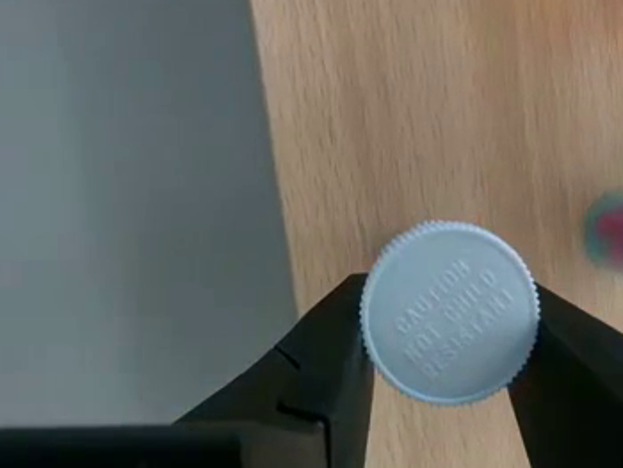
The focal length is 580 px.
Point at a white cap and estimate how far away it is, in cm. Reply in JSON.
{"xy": [447, 308], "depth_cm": 8.5}
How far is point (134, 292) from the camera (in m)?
0.17
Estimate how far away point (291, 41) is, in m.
0.13
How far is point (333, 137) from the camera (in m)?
0.14
